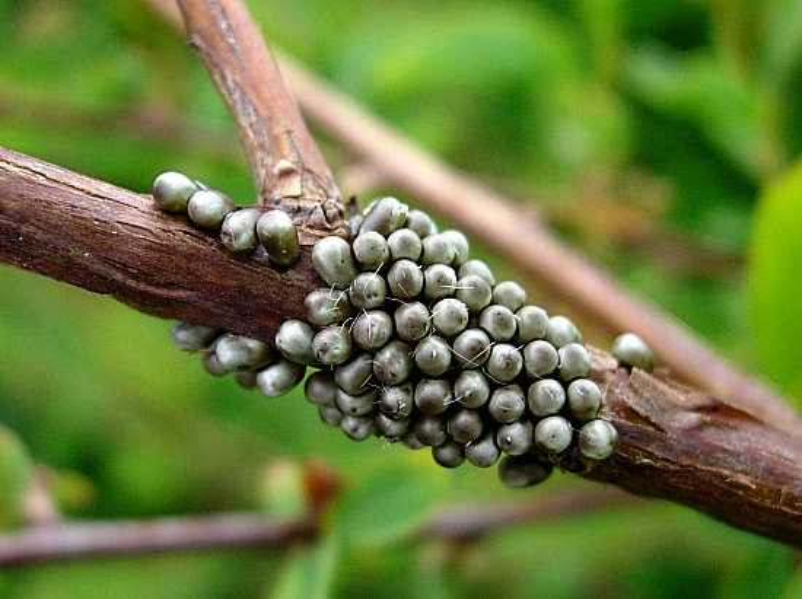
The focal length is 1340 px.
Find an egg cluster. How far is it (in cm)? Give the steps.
Position in the image: (426, 350)
Edge pixels: (155, 193), (614, 429)
Span in pixels = √((614 - 155)² + (429 - 193)²) = 516 px
Actual span ≈ 1.4 cm
Depth = focal length × actual span / span in pixels = 1340 × 1.4 / 516 = 3.6 cm
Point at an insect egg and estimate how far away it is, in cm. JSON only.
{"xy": [522, 471], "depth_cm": 3.8}
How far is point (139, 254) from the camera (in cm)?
3.6
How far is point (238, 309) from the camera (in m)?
0.036
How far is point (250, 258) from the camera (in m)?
0.036
